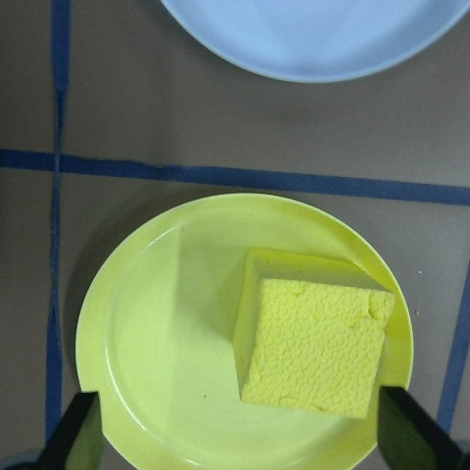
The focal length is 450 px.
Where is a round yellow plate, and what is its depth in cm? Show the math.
Pixel: (158, 317)
Opposite edges: (77, 331), (410, 331)
Apparent size = 410 - 77 = 333 px
Real size: about 18.9 cm
Distance from the camera = focal length * real size / apparent size = 450 * 18.9 / 333 = 25.5 cm
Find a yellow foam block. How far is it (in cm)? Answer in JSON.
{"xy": [312, 312], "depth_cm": 20.9}
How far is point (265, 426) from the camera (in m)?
0.28
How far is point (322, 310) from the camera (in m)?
0.21
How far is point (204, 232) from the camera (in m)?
0.25
